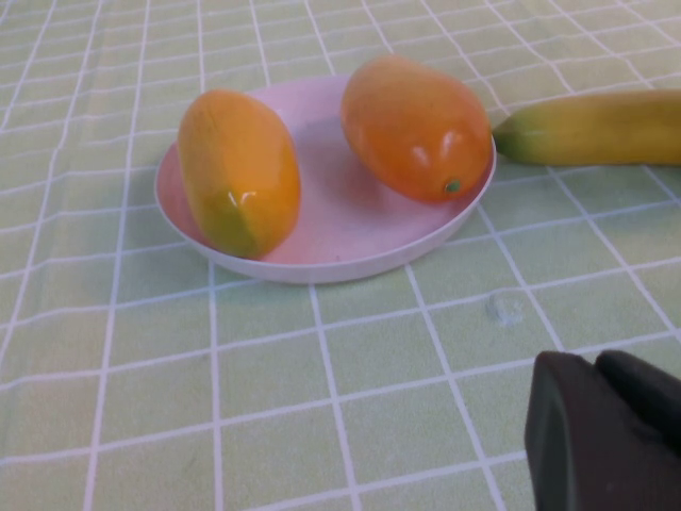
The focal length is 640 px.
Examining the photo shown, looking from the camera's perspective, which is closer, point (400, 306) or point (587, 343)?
point (587, 343)

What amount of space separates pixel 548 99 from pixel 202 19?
34.0 cm

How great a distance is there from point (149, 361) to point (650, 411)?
0.250 meters

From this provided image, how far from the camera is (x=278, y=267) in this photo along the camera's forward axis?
0.307m

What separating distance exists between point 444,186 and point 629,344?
0.367ft

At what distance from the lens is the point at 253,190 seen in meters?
0.292

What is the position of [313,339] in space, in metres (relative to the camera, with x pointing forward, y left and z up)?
(0.300, 0.011, -0.035)

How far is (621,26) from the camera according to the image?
0.510 metres

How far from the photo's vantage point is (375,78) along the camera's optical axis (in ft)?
1.183

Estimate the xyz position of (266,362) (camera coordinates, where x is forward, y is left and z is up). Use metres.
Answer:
(0.293, 0.032, -0.045)

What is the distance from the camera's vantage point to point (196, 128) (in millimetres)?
321

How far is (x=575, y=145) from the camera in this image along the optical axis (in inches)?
14.34

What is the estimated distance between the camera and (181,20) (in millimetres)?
612

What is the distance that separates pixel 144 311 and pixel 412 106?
17.1cm

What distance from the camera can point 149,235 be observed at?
37.2 cm

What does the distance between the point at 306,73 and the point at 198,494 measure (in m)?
0.350

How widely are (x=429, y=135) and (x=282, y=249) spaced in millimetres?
98

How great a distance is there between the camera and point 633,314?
292mm

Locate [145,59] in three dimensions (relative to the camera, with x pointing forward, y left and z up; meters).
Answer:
(0.556, 0.164, 0.176)

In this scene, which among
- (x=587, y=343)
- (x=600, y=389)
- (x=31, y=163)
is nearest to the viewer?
(x=600, y=389)

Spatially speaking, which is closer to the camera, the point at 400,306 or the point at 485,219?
the point at 400,306

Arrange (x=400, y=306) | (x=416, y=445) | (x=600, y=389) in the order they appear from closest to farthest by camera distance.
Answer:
(x=600, y=389) → (x=416, y=445) → (x=400, y=306)

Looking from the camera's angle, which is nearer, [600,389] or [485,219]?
[600,389]
